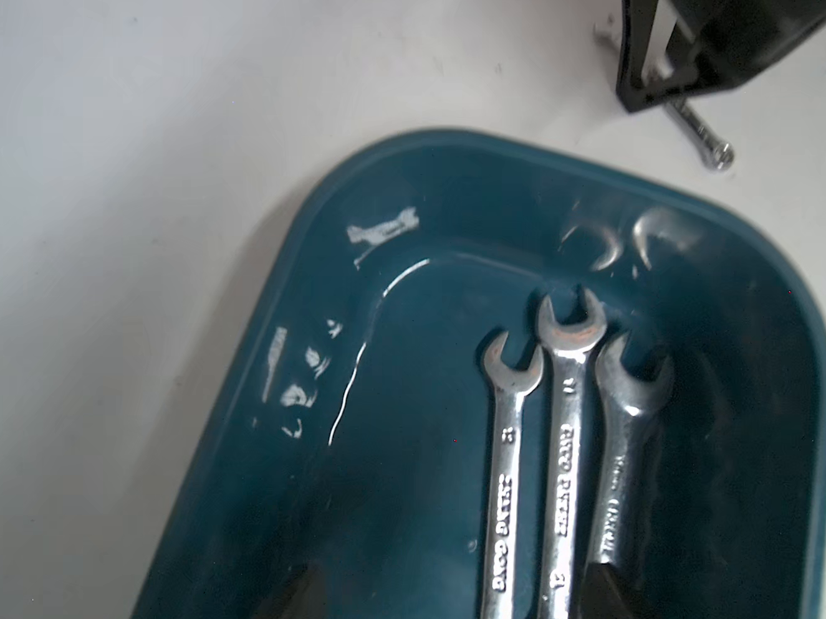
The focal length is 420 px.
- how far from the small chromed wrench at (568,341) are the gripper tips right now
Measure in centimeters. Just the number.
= 10.8
